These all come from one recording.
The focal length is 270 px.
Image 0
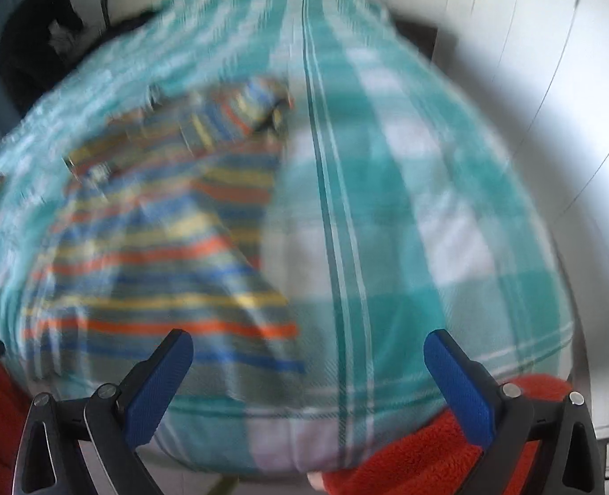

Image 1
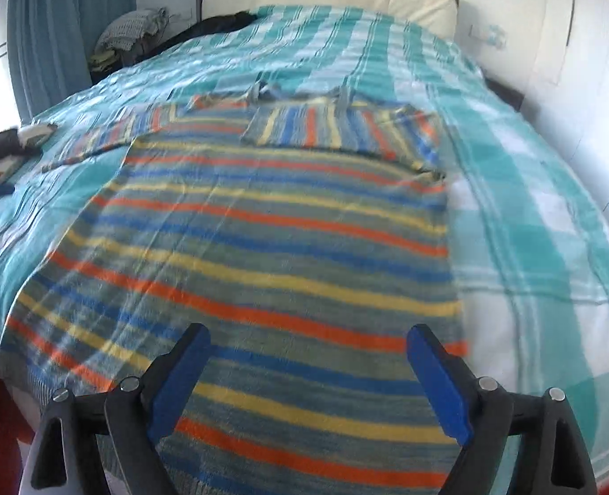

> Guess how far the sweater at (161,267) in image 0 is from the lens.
25 centimeters
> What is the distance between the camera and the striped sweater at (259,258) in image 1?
18 centimeters
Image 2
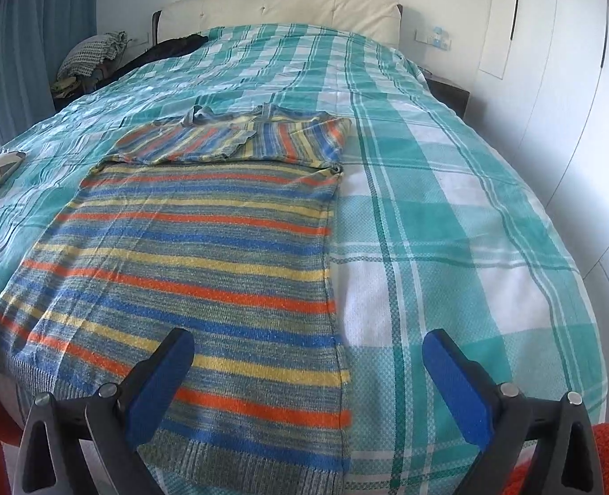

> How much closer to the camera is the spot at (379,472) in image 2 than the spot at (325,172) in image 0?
20 centimeters
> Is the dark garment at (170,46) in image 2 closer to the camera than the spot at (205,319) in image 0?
no
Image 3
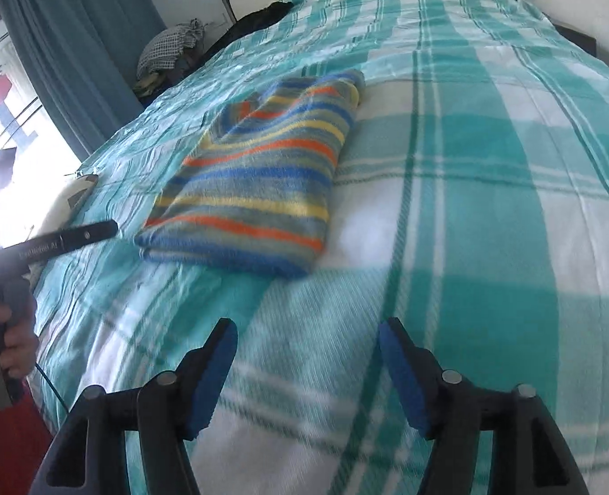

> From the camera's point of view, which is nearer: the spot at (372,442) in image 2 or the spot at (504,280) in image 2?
the spot at (372,442) in image 2
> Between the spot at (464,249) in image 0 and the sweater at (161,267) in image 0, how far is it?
30 centimeters
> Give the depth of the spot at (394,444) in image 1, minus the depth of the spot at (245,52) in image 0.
-46 centimeters
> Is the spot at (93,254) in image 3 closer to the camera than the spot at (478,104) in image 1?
yes
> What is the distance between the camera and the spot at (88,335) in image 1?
14 centimeters
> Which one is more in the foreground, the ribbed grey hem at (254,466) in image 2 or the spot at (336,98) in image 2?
the ribbed grey hem at (254,466) in image 2
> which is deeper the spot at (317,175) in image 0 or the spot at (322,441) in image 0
the spot at (317,175) in image 0
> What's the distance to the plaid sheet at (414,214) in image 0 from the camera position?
27 centimeters
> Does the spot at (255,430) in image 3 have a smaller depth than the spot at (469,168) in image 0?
yes
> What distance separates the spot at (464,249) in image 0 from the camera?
24 centimeters
